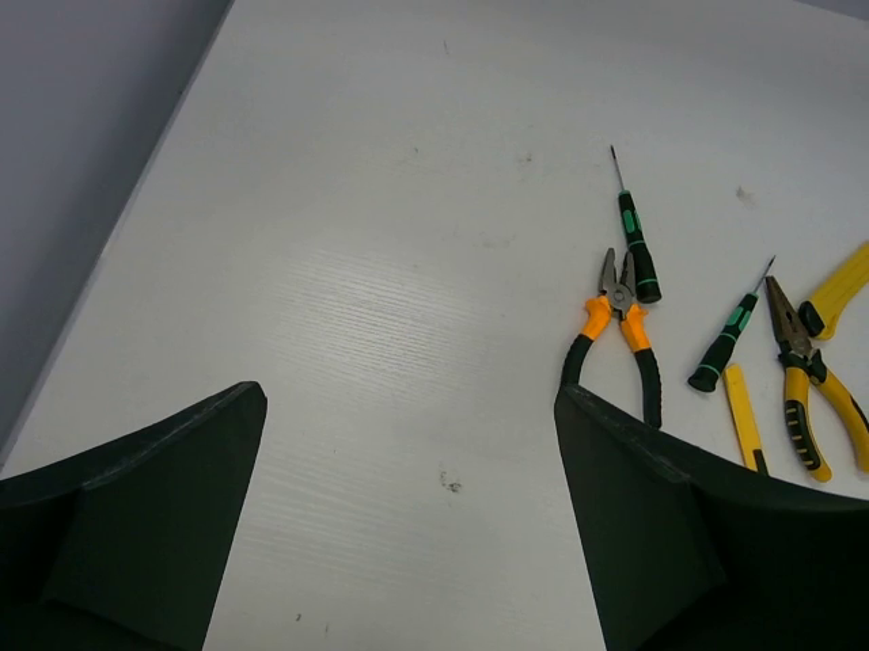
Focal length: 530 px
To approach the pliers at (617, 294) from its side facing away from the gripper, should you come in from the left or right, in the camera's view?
right
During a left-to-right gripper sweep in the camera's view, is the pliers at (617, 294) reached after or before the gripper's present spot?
after
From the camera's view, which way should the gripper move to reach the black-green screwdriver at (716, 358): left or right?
right
